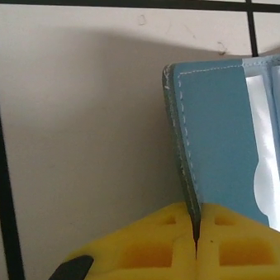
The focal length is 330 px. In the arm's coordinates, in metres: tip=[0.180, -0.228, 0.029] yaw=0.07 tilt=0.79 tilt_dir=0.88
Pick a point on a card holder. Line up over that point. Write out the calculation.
Card holder: pixel (212, 142)
Going straight down, the gripper lands at: (155, 207)
Error right in the picture ≈ 0.006 m
Error up in the picture ≈ 0.023 m
Picture right, in the arm's axes = (cos(yaw), sin(yaw)) = (cos(0.07), sin(0.07)) = (0.998, 0.070)
Picture up, in the arm's axes = (-sin(yaw), cos(yaw)) = (-0.070, 0.998)
Move = error right × picture right + error up × picture up = 0.006 × (0.998, 0.070) + 0.023 × (-0.070, 0.998) = (0.004, 0.023) m
New position = tip + move = (0.180, -0.228) + (0.004, 0.023) = (0.184, -0.205) m
Length of the move = √(0.004² + 0.023²) = 0.023 m
Lined up to begin with (within 0.02 m)? 0.023 ≥ 0.02, so no
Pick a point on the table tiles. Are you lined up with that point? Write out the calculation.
Table tiles: pixel (87, 151)
Going straight down, the gripper lands at: (155, 207)
Error right in the picture ≈ -0.024 m
Error up in the picture ≈ 0.020 m
Picture right, in the arm's axes = (cos(yaw), sin(yaw)) = (cos(0.07), sin(0.07)) = (0.998, 0.070)
Picture up, in the arm's axes = (-sin(yaw), cos(yaw)) = (-0.070, 0.998)
Move = error right × picture right + error up × picture up = -0.024 × (0.998, 0.070) + 0.020 × (-0.070, 0.998) = (-0.025, 0.018) m
New position = tip + move = (0.180, -0.228) + (-0.025, 0.018) = (0.155, -0.210) m
Length of the move = √((-0.025)² + 0.018²) = 0.031 m
Lined up (within 0.02 m)? 0.031 ≥ 0.02, so no
